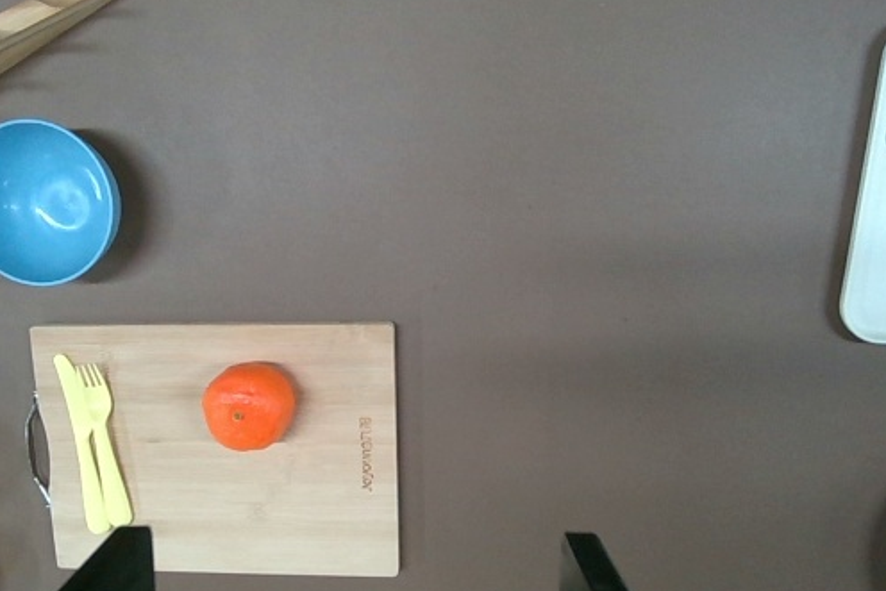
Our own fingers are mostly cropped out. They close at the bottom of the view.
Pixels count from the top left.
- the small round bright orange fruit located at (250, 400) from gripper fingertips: 41.3cm
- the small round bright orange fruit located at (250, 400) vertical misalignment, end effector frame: 4.7cm down
